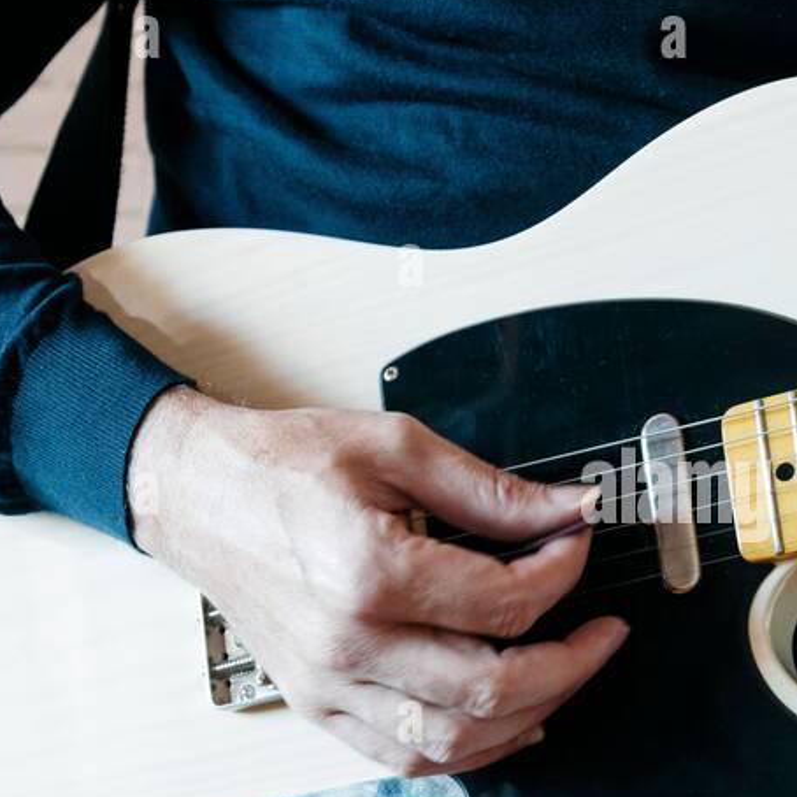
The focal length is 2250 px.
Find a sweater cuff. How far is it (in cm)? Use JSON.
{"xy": [83, 416], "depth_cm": 81.6}
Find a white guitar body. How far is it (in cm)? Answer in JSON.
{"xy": [334, 332], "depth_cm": 85.4}
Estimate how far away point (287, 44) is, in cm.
88.9
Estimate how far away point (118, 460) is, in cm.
81.5
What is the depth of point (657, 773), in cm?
81.4
